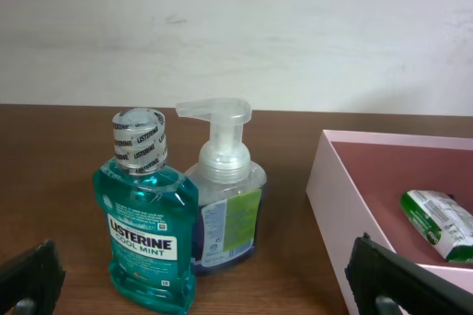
> If someone at the camera is told to take the leftmost of the two, which do they pick, the green-and-white Dettol soap pack at [459, 237] or the teal mouthwash bottle at [146, 193]?
The teal mouthwash bottle.
> For someone facing the camera, would it be right to tell them the pump soap bottle at [228, 178] is on their left compared to the green-and-white Dettol soap pack at [459, 237]?
No.
